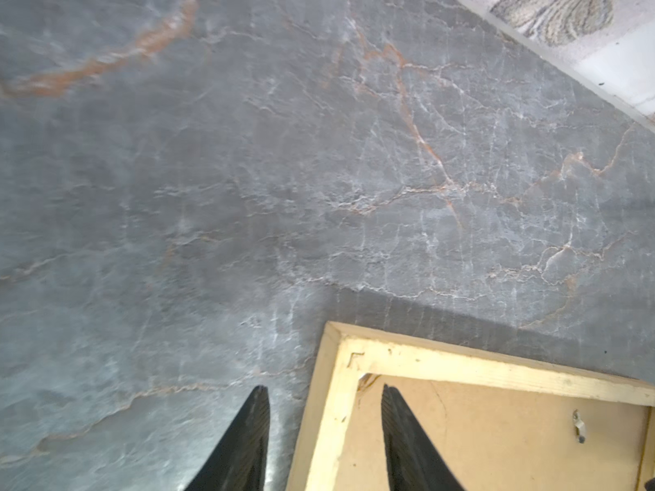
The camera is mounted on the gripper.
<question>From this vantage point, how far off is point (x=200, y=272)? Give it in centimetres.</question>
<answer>11.7 cm.</answer>
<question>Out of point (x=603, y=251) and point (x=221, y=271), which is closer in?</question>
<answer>Point (x=221, y=271).</answer>
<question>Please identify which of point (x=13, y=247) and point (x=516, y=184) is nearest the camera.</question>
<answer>Point (x=13, y=247).</answer>
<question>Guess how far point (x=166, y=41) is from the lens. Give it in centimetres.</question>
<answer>11.0 cm.</answer>
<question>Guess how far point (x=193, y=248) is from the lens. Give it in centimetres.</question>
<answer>11.6 cm.</answer>
